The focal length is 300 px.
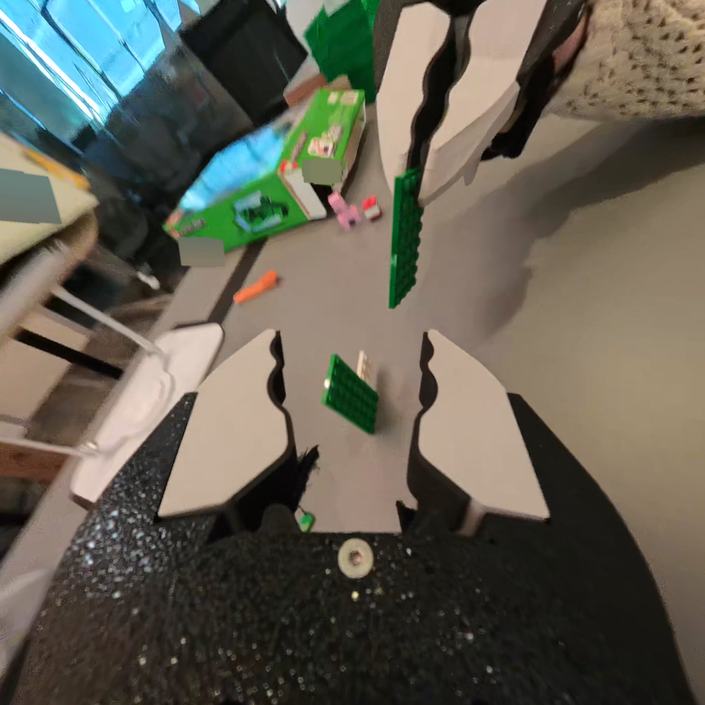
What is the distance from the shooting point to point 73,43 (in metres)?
3.763

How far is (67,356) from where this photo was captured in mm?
1156

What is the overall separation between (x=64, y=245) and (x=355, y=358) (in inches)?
11.73

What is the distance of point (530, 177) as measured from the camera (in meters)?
0.262

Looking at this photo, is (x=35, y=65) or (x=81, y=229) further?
(x=35, y=65)

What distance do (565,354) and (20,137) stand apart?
231.49 inches

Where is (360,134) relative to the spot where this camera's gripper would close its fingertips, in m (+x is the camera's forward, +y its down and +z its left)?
(0.297, -0.316, -0.011)

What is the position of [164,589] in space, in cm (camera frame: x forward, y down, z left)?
(4.6, 3.7, 2.9)

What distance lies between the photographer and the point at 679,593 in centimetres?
11.6

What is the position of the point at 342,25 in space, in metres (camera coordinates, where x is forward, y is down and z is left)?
(0.446, -0.493, 0.016)

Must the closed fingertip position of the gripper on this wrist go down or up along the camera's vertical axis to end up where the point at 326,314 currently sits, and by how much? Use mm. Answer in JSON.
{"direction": "up", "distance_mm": 30}

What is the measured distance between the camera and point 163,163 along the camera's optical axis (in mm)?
3085

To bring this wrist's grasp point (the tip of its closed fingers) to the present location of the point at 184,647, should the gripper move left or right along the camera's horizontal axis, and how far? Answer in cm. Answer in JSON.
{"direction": "left", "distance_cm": 2.3}

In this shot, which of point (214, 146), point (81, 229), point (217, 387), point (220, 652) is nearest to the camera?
point (220, 652)

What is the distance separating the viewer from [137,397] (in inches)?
14.96

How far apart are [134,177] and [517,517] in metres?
4.161

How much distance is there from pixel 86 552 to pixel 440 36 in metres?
0.214

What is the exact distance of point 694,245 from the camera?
173 mm

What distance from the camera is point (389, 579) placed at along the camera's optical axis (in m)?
0.047

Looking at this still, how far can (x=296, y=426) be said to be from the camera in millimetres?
248

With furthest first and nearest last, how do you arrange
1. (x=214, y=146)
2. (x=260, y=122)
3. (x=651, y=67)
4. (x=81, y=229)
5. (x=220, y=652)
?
(x=214, y=146), (x=260, y=122), (x=81, y=229), (x=651, y=67), (x=220, y=652)

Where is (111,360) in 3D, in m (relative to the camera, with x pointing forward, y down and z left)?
(2.475, 0.066, 2.017)

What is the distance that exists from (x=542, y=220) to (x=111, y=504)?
0.297m

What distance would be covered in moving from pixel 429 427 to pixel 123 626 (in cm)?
6.7

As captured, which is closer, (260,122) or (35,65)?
(260,122)

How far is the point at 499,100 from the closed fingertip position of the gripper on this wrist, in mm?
113

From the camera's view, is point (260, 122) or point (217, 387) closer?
point (217, 387)
